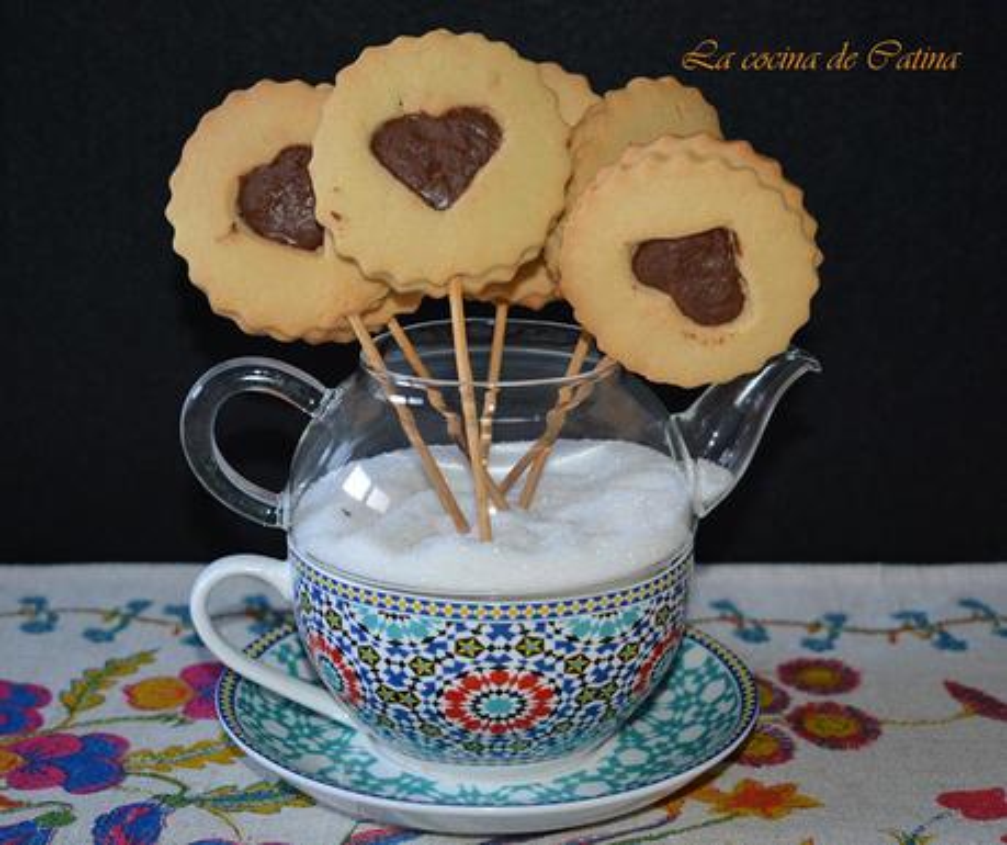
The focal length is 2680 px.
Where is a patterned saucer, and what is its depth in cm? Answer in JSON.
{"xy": [499, 806], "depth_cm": 73.3}
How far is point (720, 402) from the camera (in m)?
0.796
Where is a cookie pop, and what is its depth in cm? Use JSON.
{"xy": [277, 235], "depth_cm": 76.1}
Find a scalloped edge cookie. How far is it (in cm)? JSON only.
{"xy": [492, 192], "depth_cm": 73.9}
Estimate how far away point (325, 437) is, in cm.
77.6
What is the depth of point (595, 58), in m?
0.940
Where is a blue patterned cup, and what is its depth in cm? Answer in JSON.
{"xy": [468, 661], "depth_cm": 73.6}
